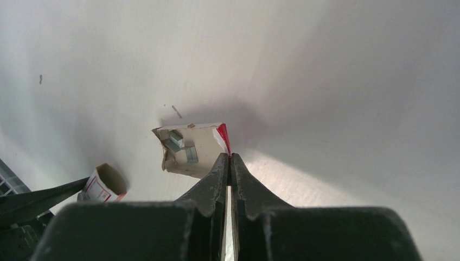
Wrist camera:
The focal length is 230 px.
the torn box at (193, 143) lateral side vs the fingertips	left
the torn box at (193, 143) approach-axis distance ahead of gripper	0.019 m
